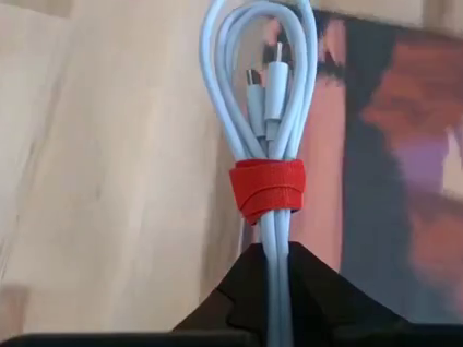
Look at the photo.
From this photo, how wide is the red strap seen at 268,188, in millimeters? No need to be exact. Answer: roughly 15 mm
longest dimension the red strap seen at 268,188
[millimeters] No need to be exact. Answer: roughly 21 mm
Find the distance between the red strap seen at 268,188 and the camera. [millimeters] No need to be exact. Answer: roughly 96 mm
